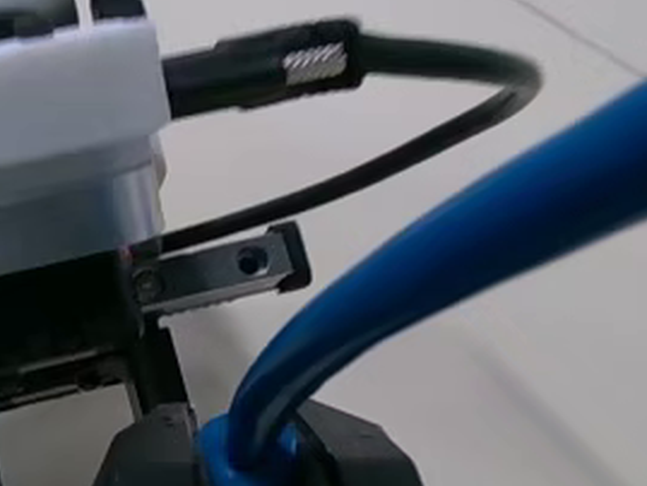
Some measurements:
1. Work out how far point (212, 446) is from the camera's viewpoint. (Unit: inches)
3 in.
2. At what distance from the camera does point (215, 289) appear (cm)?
18 cm.
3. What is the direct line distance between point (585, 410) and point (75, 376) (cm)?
14 cm.
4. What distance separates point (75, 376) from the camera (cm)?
18 cm.
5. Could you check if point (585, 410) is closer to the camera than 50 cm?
Yes.
